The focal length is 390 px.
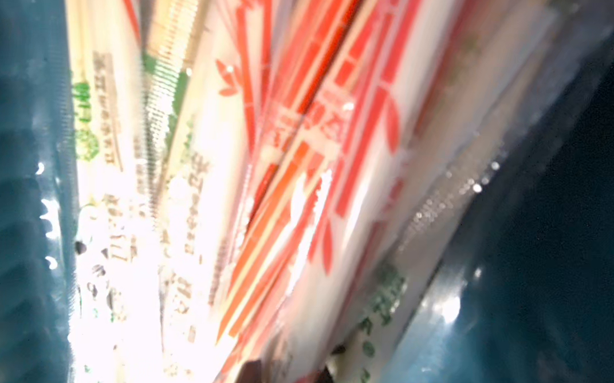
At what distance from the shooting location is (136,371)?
10.4 centimetres

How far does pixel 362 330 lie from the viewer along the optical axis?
92 millimetres

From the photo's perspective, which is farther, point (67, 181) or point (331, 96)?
point (67, 181)

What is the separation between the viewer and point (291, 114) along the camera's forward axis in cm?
7.9

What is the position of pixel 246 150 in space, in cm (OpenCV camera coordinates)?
(-1.4, -0.9, 8.3)

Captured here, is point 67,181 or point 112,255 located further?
point 67,181

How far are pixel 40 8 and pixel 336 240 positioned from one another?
9.4 cm

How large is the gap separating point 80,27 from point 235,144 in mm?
40

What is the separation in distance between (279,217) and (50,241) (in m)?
0.10

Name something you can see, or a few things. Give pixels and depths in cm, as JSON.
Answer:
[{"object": "paired disposable chopsticks", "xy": [196, 115], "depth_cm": 8.1}]

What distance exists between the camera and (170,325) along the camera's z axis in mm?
99

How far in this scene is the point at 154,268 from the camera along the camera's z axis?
0.09 meters

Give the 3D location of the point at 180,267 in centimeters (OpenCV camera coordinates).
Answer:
(-3.2, 1.7, 9.3)

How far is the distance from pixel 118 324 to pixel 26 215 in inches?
2.31

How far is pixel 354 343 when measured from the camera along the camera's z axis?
0.305 feet

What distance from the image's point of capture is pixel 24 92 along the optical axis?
0.10 metres

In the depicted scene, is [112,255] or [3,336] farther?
[3,336]

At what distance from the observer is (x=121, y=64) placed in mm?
79
